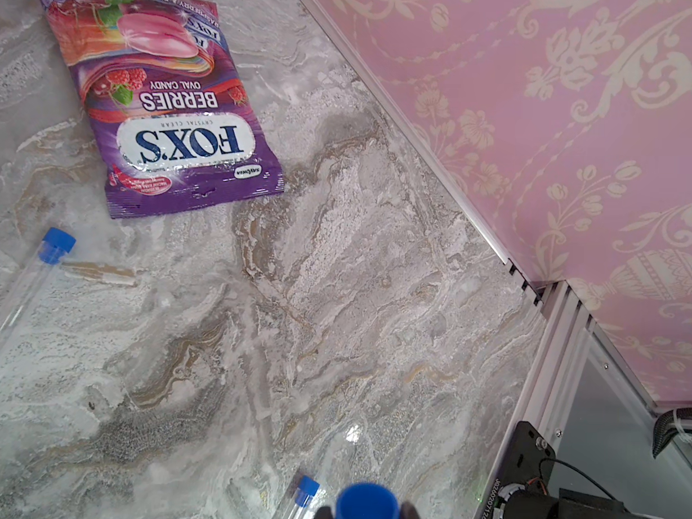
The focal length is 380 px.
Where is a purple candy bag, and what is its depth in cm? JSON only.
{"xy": [181, 141], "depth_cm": 28.2}
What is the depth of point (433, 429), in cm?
39.4
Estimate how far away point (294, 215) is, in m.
0.35
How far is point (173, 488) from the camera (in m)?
0.27
